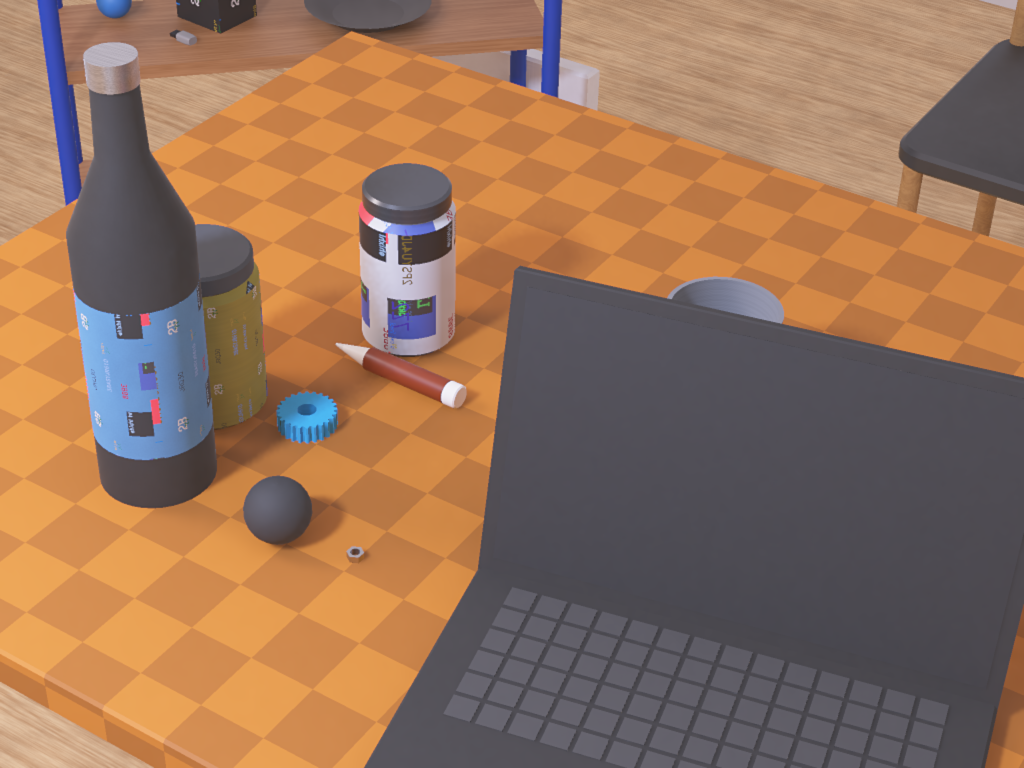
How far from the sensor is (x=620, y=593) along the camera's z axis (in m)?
1.120

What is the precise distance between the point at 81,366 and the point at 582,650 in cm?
44.6

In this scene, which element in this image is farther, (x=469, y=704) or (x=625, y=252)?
(x=625, y=252)

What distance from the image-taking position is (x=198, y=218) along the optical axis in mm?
1482

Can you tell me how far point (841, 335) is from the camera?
1.373 m

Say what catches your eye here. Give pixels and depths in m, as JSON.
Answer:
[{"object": "laptop", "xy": [727, 550], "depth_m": 1.087}, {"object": "ball", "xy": [277, 510], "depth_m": 1.149}]

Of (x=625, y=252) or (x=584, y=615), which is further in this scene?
(x=625, y=252)

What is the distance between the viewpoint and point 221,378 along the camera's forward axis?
1236 millimetres

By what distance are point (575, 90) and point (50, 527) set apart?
1.442 meters

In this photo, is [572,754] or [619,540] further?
[619,540]

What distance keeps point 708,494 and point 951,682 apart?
17.3 centimetres

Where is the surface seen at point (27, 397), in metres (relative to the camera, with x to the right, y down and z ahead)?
(-0.333, 0.009, 1.291)

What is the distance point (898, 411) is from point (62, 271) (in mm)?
682

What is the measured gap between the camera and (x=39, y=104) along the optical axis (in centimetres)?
350.9

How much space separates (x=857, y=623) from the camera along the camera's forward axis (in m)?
1.075

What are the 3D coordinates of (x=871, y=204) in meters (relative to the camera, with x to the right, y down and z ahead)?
(0.291, -0.145, 1.522)

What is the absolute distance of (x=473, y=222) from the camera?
148.6 cm

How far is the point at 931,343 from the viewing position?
1.368 metres
